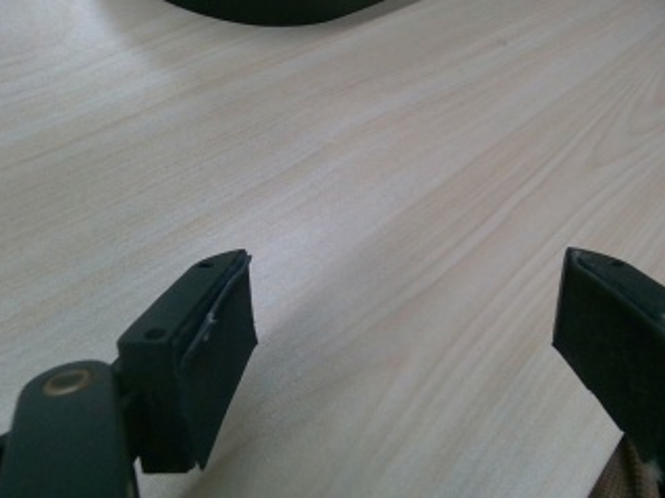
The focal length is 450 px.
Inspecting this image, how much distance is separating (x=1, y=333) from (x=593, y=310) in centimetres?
14.2

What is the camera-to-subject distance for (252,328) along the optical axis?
3.95 inches

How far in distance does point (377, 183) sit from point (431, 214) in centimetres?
2.4

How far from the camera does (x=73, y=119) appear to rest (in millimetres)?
155

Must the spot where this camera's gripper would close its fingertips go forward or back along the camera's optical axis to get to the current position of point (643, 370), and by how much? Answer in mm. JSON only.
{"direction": "back", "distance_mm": 43}

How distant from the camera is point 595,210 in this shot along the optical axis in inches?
7.52

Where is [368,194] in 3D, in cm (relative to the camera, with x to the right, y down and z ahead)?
(1.4, -2.1, 16.8)

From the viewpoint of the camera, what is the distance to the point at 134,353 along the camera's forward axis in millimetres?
66

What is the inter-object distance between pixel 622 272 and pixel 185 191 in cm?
12.7

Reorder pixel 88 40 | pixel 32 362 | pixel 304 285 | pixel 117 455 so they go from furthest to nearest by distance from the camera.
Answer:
pixel 88 40, pixel 304 285, pixel 32 362, pixel 117 455

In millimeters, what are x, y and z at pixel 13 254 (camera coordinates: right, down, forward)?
(-89, 1, 132)

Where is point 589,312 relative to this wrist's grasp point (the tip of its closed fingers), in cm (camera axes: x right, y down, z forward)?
(3.3, 0.5, -2.9)

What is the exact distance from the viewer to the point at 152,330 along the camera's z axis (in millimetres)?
69

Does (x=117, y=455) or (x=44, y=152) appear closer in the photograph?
(x=117, y=455)

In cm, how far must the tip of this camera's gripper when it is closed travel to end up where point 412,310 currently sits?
4.1

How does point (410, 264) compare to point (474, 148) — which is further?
point (474, 148)

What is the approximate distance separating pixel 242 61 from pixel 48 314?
116 millimetres

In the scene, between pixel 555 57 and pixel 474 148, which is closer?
pixel 474 148

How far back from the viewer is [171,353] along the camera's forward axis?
6.6 cm

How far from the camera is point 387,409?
0.134 m

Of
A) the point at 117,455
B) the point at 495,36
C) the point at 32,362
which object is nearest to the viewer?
the point at 117,455

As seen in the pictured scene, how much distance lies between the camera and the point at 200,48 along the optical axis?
18.1cm

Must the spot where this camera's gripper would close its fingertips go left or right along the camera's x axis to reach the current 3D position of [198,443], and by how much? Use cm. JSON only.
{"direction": "left", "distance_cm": 3.8}

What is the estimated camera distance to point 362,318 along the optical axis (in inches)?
5.74

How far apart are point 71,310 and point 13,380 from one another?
0.021 meters

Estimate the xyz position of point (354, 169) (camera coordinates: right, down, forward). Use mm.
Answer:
(9, -30, 172)

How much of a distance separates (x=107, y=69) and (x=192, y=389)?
0.465ft
